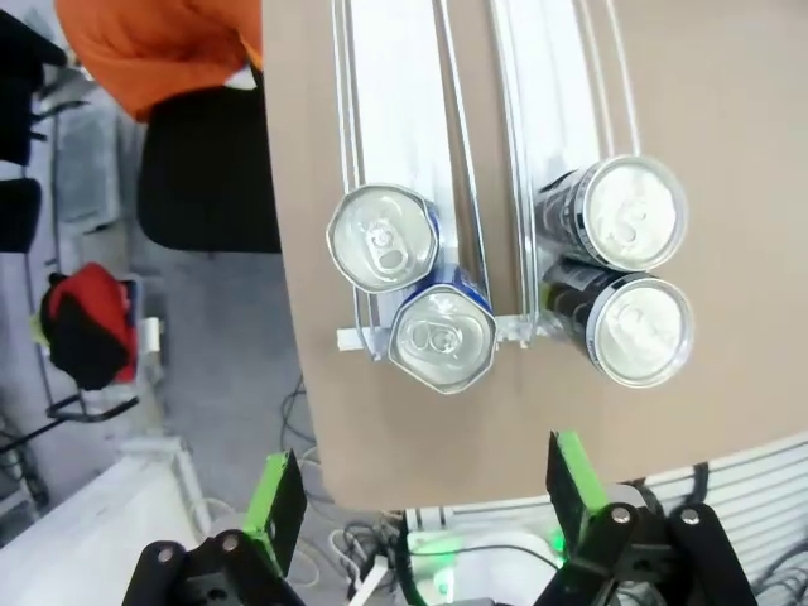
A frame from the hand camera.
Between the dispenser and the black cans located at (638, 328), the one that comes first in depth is the black cans.
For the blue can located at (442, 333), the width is 5.2 centimeters.
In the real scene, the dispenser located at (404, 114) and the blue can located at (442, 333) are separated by 19.9 centimeters, point to point.
